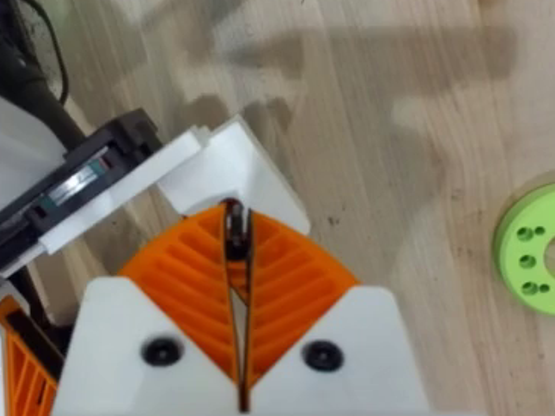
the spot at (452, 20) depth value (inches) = 13.7
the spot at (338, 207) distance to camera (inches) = 15.2
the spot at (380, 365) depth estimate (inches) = 4.5
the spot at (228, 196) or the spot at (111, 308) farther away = spot at (228, 196)
